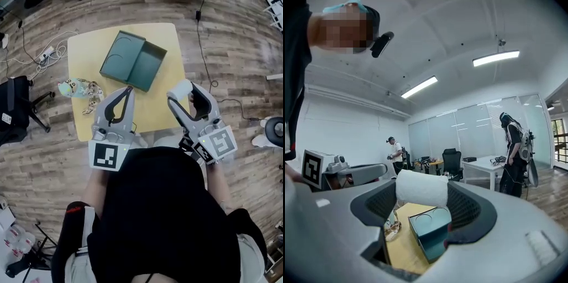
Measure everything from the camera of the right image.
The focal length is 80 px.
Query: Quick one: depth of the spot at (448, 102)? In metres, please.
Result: 2.797 metres
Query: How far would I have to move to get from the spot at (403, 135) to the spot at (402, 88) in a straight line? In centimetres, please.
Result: 201.4 centimetres
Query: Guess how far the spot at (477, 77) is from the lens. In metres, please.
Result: 2.149 metres
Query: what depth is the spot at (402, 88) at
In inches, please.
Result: 104.9 inches
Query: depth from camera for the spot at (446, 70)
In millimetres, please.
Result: 2189 millimetres
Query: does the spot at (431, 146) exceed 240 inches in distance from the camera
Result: no
